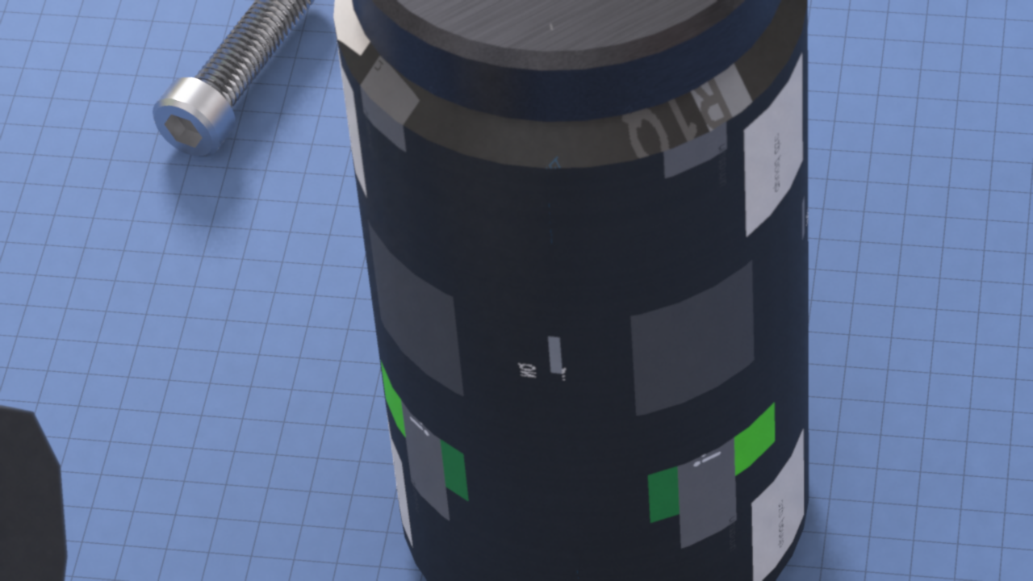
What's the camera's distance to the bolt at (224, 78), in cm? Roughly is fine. approximately 76cm
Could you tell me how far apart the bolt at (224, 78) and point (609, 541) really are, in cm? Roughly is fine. approximately 16cm
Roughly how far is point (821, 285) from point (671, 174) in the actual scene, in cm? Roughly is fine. approximately 16cm
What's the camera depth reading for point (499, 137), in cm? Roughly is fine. approximately 57cm
